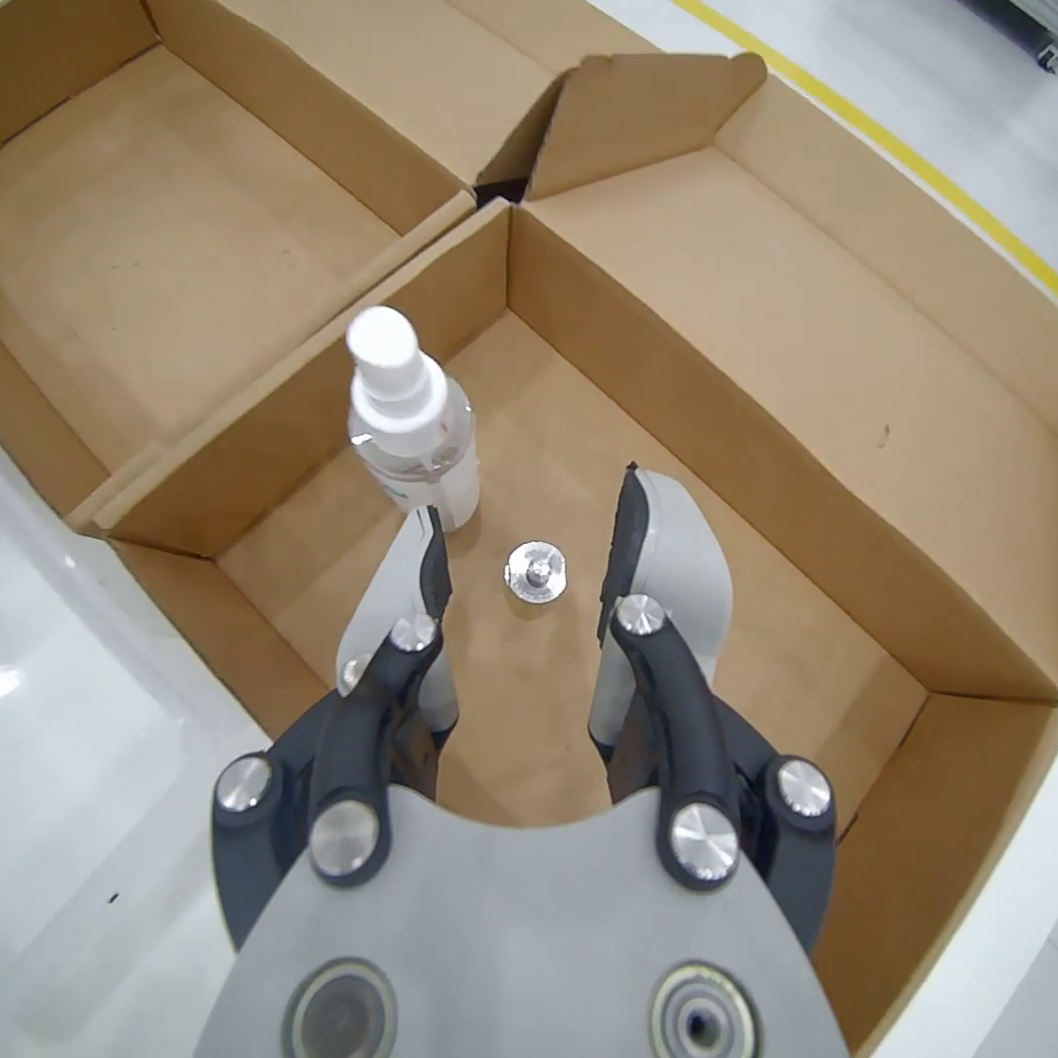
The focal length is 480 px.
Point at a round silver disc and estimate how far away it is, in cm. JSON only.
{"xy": [537, 567], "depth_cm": 22.0}
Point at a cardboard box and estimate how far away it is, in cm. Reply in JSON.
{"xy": [149, 207], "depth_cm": 26.7}
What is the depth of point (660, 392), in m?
0.231
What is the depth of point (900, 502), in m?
0.195
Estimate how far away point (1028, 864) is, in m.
0.232
